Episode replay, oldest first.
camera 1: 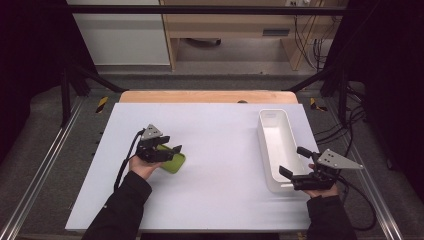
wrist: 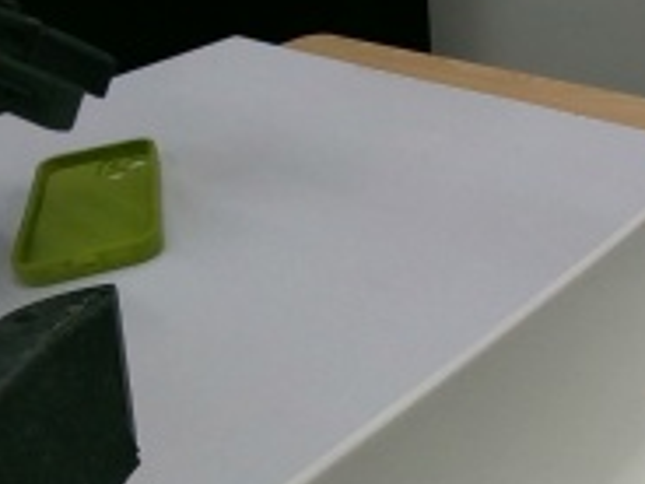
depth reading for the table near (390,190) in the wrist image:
43.9 cm.
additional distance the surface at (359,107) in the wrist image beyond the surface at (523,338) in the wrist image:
39.6 cm.
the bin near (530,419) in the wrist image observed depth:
18.0 cm.
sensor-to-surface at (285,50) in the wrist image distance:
72.1 cm.
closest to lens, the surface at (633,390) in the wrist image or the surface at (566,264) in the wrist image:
The surface at (633,390) in the wrist image.
